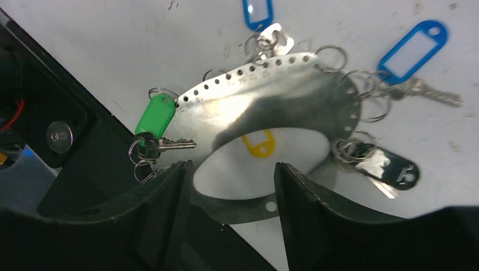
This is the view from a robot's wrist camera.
With scissors working up from the picture's bottom, which of the green key at (160, 110) or the blue tag at (423, 42) do they reach first?
the green key
Which arrow key, left or right, moves a cursor on this image from the blue tag at (423, 42) toward the yellow key at (261, 151)?
left
If this photo were rotated 90 degrees clockwise, would the green key at (160, 110) end up nearer the top or bottom?
top
Turn the image a quarter turn anticlockwise: which of the yellow key at (261, 151) or the green key at (160, 110) is then nearer the left-hand edge?
the green key
If the green key at (160, 110) is towed to the right on screen, is it being pulled toward the yellow key at (261, 151)?
yes
